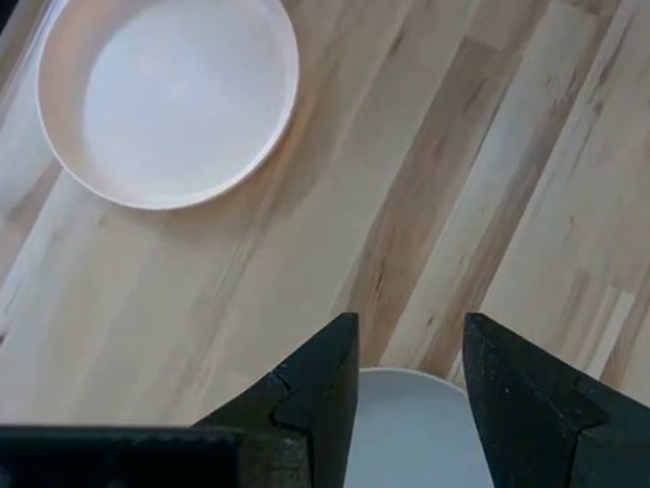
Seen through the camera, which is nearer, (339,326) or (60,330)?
(339,326)

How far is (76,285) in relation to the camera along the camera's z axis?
0.354 m

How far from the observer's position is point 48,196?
365mm

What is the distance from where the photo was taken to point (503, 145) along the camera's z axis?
31.2 cm

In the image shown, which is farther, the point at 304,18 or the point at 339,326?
the point at 304,18

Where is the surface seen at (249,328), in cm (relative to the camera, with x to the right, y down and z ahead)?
(-5.1, 5.8, 33.0)

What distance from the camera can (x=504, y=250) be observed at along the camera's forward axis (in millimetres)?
305

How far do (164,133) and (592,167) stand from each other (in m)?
0.300

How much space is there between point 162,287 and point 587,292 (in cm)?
28.9

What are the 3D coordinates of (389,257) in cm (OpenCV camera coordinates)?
(4.4, 0.9, 31.8)

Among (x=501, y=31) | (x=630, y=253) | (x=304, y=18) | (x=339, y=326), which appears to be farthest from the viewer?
(x=304, y=18)

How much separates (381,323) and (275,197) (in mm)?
114

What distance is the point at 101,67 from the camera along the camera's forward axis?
1.204 ft

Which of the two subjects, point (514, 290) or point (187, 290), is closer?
point (514, 290)

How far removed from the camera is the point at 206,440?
0.036 metres

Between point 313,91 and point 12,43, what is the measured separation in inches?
9.26

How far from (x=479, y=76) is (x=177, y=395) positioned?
30.3cm

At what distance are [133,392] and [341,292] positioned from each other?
6.29 inches

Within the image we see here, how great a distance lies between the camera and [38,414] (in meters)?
0.349

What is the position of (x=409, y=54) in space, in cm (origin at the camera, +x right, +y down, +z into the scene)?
(6.0, -13.3, 33.0)

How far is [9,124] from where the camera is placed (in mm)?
376

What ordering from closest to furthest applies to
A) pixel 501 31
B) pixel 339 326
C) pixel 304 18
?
pixel 339 326
pixel 501 31
pixel 304 18

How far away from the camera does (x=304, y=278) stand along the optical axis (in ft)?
1.071
